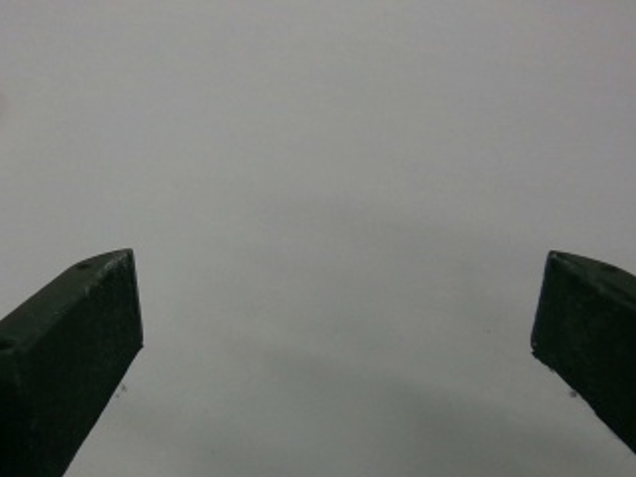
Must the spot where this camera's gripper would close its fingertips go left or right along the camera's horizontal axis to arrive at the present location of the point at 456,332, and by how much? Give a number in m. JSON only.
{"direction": "right", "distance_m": 0.041}

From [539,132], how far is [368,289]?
12.6 centimetres

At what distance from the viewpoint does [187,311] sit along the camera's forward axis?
5.60 inches

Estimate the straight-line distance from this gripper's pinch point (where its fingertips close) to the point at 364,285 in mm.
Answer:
41

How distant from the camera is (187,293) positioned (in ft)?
0.482

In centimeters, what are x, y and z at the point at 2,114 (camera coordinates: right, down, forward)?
(-16.1, -6.4, 21.2)

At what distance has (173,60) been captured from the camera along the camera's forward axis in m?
0.247

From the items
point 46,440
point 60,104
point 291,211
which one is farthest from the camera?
point 60,104

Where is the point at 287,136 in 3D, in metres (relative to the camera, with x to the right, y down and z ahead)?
(-0.015, -0.048, 0.204)

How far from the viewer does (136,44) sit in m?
0.259

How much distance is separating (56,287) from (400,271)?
0.112 meters

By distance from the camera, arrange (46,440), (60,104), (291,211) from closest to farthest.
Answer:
(46,440) → (291,211) → (60,104)

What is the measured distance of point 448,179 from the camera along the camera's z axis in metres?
0.187

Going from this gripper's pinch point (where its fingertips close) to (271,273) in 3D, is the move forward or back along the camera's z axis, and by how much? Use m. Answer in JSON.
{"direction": "forward", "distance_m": 0.040}

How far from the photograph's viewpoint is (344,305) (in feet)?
0.478

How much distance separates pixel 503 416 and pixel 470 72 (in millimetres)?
188

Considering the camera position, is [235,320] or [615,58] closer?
[235,320]

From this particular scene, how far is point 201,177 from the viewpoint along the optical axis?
0.184 m

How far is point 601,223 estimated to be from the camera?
0.173 m

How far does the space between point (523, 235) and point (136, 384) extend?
0.146m

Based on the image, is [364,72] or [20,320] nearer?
[20,320]

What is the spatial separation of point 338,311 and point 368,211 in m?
0.047

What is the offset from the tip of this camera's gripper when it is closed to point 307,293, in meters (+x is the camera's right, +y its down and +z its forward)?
(-0.007, 0.012, 0.036)

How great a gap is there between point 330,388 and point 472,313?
0.054m

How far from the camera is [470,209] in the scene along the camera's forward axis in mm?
175

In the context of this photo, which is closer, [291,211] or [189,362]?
[189,362]

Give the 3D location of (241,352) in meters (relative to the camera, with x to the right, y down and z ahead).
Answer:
(-0.024, 0.036, 0.134)
